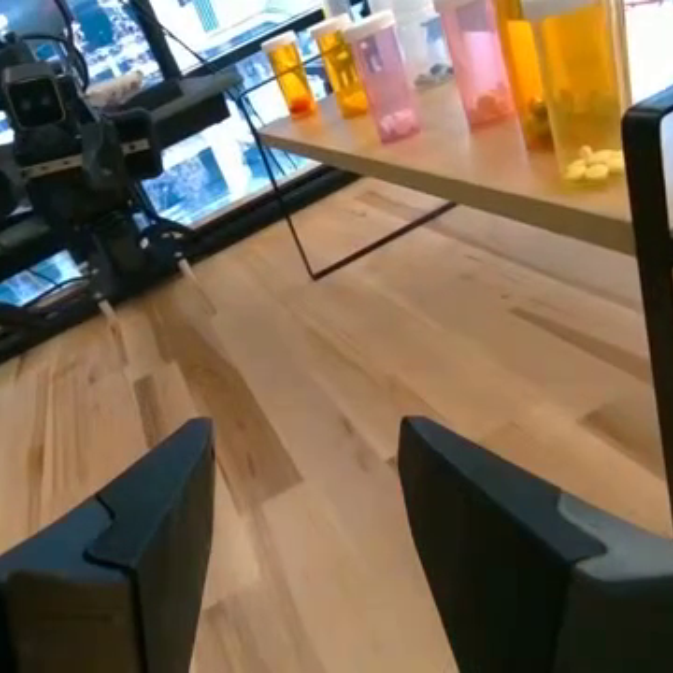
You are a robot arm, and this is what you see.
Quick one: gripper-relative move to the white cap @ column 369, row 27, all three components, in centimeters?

right by 4.6 cm, up by 9.6 cm, forward by 25.1 cm

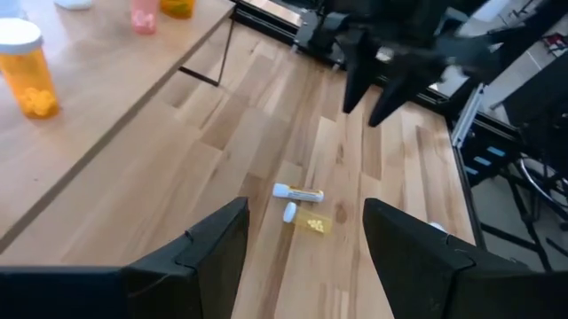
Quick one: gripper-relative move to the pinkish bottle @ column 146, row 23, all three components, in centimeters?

left by 15.5 cm, up by 9.0 cm, forward by 22.9 cm

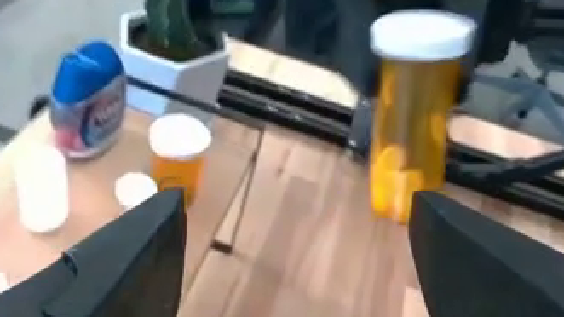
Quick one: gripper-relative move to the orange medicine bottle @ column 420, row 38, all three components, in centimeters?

right by 3.4 cm, up by 2.5 cm, forward by 5.4 cm

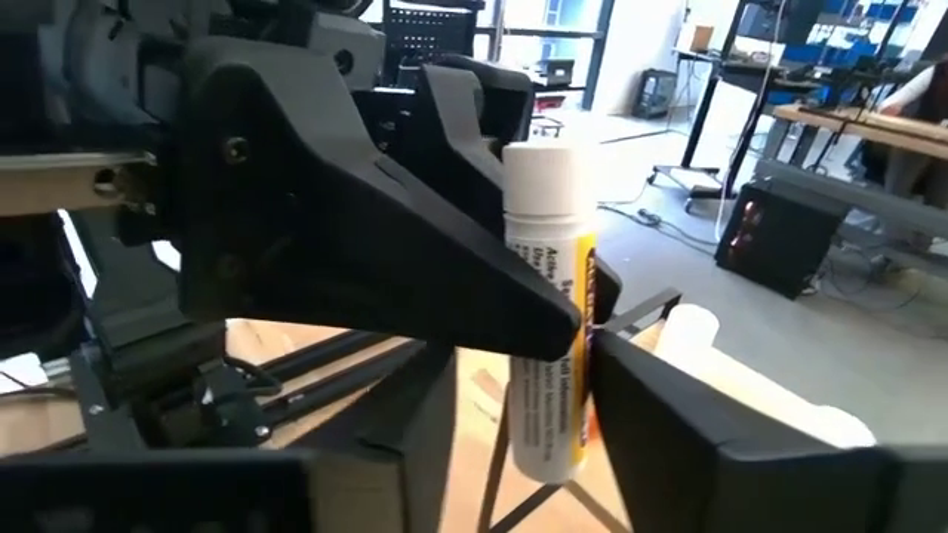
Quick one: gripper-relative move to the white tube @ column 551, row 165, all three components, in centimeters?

right by 0.2 cm, up by 4.2 cm, back by 0.4 cm

